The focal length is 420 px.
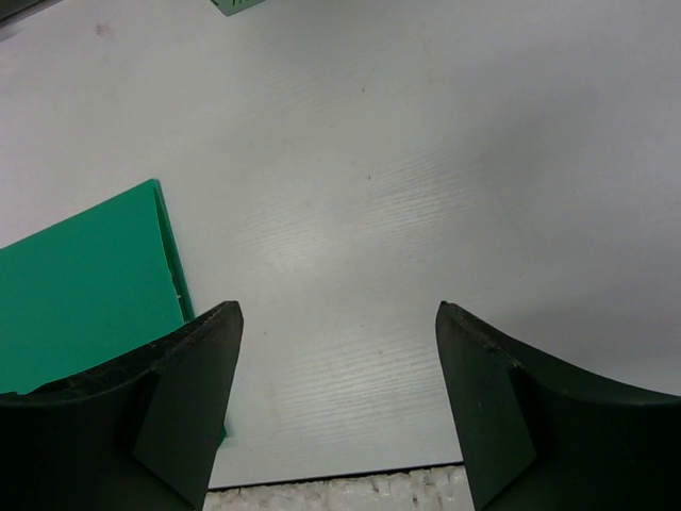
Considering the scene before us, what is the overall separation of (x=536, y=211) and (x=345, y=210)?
0.137 metres

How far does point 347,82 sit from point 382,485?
0.313 metres

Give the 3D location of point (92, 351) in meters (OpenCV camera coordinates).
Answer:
(-0.231, 0.093, 0.392)

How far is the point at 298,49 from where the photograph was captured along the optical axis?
340mm

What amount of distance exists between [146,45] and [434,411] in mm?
404

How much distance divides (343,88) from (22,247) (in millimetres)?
364

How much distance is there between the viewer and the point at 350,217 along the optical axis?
12.84 inches

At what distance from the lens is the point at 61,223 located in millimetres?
411

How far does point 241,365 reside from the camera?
0.354m

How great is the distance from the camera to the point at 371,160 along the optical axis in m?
0.322

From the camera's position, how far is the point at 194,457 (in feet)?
0.337

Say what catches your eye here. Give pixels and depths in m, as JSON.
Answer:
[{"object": "desk", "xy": [372, 192], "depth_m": 0.321}, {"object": "folder", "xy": [86, 289], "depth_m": 0.397}]

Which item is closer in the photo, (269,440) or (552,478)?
(552,478)

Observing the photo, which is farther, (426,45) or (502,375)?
(426,45)

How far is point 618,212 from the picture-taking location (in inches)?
10.73

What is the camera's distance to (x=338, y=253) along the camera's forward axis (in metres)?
0.329

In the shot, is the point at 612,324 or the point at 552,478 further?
the point at 612,324

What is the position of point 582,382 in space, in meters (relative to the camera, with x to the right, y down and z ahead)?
(0.045, 0.023, 0.075)
